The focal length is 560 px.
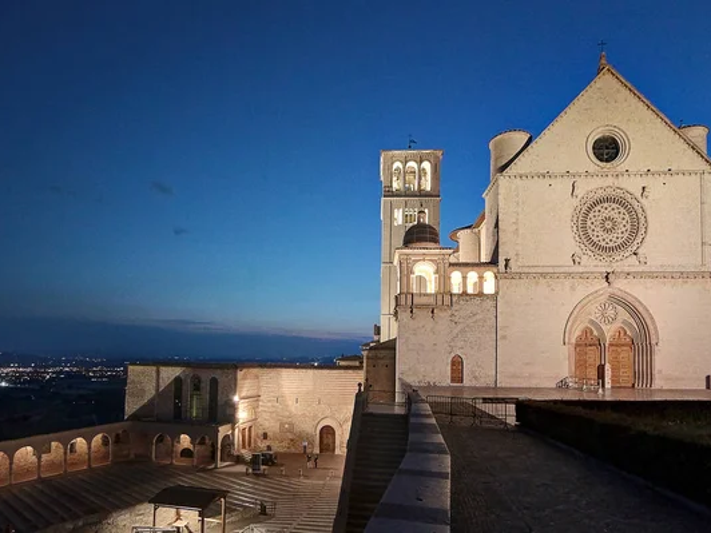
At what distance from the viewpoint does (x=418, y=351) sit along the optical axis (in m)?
27.3

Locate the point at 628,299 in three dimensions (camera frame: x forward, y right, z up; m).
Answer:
(27.08, 13.13, -1.61)

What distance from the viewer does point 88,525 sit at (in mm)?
22987

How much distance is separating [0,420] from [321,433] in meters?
39.5

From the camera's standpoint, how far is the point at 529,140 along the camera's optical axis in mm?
30854

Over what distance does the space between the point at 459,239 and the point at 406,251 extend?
976 centimetres

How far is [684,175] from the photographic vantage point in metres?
27.1

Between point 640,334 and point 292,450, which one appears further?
point 292,450

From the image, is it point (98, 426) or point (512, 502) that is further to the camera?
point (98, 426)

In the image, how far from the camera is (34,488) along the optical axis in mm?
27963

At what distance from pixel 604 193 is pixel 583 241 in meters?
2.56

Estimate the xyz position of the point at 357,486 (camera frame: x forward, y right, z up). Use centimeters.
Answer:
(1325, 5, -523)

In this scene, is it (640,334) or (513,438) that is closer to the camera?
(513,438)

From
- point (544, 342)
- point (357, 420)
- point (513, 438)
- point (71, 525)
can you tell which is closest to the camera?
point (513, 438)

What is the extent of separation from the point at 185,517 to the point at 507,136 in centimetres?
2463

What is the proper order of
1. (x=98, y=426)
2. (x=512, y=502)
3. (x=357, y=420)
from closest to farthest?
(x=512, y=502)
(x=357, y=420)
(x=98, y=426)

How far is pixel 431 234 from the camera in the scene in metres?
29.8

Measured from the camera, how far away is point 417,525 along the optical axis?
12.4 feet

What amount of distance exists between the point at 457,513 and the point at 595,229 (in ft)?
77.2

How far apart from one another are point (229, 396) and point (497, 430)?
78.8 feet

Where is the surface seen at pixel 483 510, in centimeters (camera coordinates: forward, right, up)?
(732, 166, -319)

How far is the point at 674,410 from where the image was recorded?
18649 mm

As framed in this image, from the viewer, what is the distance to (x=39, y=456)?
2996 cm
